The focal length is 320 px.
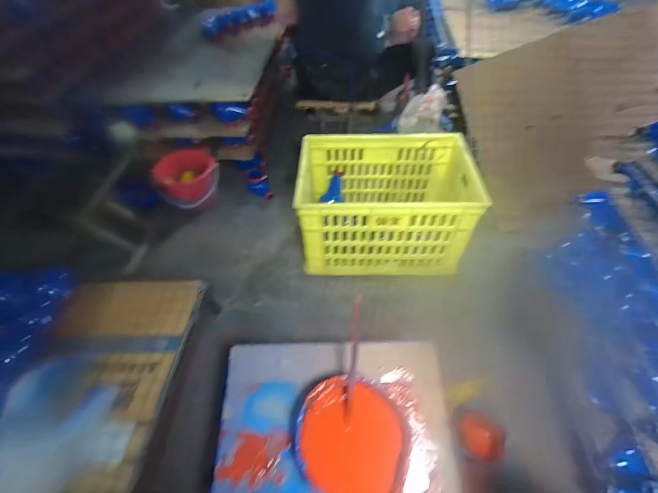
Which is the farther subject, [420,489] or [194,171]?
[194,171]

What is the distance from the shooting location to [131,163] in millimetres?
1015

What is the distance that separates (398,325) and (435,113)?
27.12 inches

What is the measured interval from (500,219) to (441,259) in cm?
36.9

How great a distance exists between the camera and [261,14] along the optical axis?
1537 mm

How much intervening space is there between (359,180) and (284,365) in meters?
0.742

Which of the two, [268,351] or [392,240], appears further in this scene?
[392,240]

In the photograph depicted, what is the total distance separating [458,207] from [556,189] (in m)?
0.493

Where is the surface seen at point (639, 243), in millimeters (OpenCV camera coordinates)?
(574, -5, 592)

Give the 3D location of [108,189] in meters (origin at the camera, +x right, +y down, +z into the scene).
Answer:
(-0.632, -0.164, 0.929)

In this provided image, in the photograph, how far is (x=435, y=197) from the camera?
117.4 centimetres

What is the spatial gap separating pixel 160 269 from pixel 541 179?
4.492ft

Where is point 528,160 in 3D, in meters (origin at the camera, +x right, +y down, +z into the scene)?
(0.676, -0.292, 1.088)

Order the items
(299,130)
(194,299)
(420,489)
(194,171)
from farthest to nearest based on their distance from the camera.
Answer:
(299,130) → (194,171) → (194,299) → (420,489)

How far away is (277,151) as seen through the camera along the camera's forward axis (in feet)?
4.772

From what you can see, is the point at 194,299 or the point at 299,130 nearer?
the point at 194,299

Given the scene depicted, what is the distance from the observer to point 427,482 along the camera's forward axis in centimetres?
49.8

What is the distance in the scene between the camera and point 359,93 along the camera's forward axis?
1.311m

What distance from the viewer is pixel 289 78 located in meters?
1.516

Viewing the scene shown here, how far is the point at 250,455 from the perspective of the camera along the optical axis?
520 millimetres

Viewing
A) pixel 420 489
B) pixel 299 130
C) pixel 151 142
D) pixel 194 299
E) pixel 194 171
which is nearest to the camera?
pixel 420 489

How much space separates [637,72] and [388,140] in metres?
0.873

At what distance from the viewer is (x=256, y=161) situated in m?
1.278
